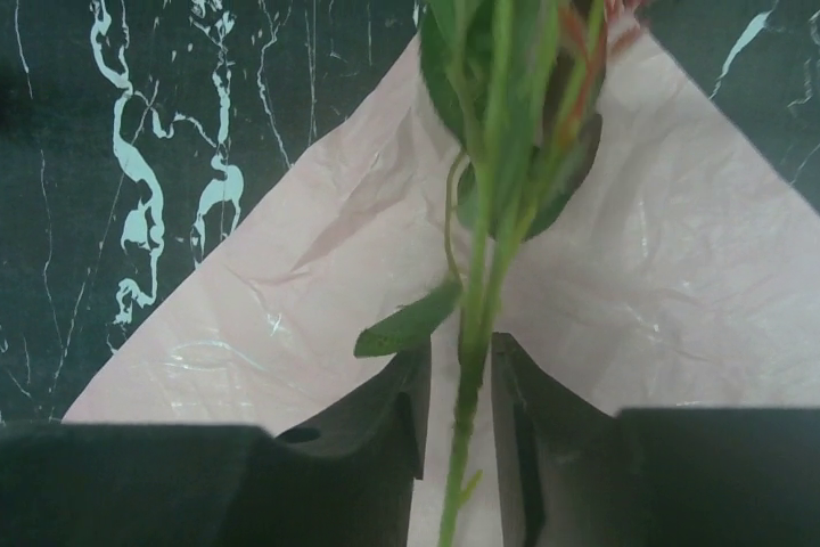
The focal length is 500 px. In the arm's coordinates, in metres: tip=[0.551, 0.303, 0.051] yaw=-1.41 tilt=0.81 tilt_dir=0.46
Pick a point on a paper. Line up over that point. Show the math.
Paper: pixel (693, 299)
Spot straight below the gripper: (471, 334)
Gap right in the picture ≈ 0.067 m
Gap up in the picture ≈ 0.012 m
Picture right, in the arm's axes = (cos(yaw), sin(yaw)) = (cos(-1.41), sin(-1.41)) = (0.160, -0.987)
Picture up, in the arm's axes = (-sin(yaw), cos(yaw)) = (0.987, 0.160)
Move = gap right × picture right + gap up × picture up = 0.067 × (0.160, -0.987) + 0.012 × (0.987, 0.160) = (0.023, -0.064) m
New position = tip + move = (0.551, 0.303) + (0.023, -0.064) = (0.574, 0.239) m
Length of the move = √(0.023² + (-0.064)²) = 0.068 m
Already lined up (within 0.02 m)? 0.068 ≥ 0.02, so no
